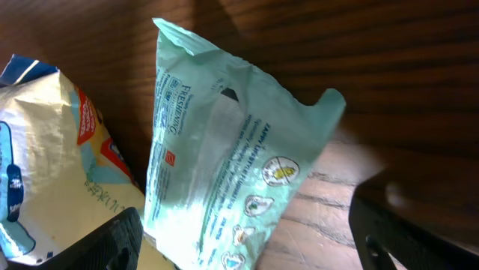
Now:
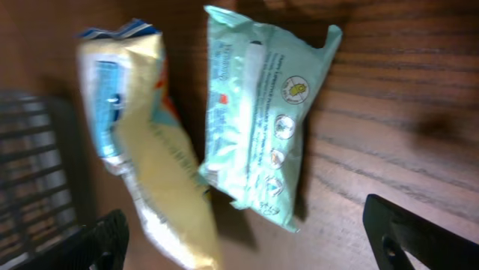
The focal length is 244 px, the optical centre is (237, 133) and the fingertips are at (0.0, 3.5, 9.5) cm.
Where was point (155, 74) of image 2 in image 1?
[73, 126]
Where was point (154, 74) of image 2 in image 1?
[71, 126]
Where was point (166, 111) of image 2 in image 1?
[109, 165]
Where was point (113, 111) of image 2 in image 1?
[11, 190]
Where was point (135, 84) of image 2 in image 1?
[39, 146]
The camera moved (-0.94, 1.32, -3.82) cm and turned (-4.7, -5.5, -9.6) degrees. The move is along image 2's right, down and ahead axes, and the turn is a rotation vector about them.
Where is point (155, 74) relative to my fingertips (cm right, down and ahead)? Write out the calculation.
In image 1: (73, 126)
Lens distortion: small
Without the rotation = (73, 126) rotated by (4.7, 5.5, 9.6) degrees = (108, 83)
Parallax in x = 108 - 155 = -47 px
Pixels from centre = 108 - 237 = -129 px
Depth = (focal length * move right - pixels from centre * move ahead) / parallax = (244 * (-0.94) - (-129) * (-3.82)) / (-47) = (-229.36 - 492.78) / (-47) = -722.14 / (-47) = 15.4 cm
Right of the camera = (x - centre x) * depth / focal length = (155 - 237) * 15.4 / 244 = -5.2 cm
Down from the camera = (y - centre y) * depth / focal length = (74 - 133) * 15.4 / 244 = -3.7 cm
Offset = (right, down, depth) - fingertips = (-5.2, -3.7, 15.4) - (0.0, 3.5, 9.5) = (-5.2, -7.2, 5.9) cm
Between the fingers? no
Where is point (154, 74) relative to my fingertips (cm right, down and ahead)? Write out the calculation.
In image 1: (71, 126)
Lens distortion: small
Without the rotation = (71, 126) rotated by (4.7, 5.5, 9.6) degrees = (107, 82)
Parallax in x = 107 - 154 = -47 px
Pixels from centre = 107 - 237 = -130 px
Depth = (focal length * move right - pixels from centre * move ahead) / parallax = (244 * (-0.94) - (-130) * (-3.82)) / (-47) = (-229.36 - 496.6) / (-47) = -725.96 / (-47) = 15.4 cm
Right of the camera = (x - centre x) * depth / focal length = (154 - 237) * 15.4 / 244 = -5.2 cm
Down from the camera = (y - centre y) * depth / focal length = (74 - 133) * 15.4 / 244 = -3.7 cm
Offset = (right, down, depth) - fingertips = (-5.2, -3.7, 15.4) - (0.0, 3.5, 9.5) = (-5.2, -7.2, 5.9) cm
Between the fingers? no
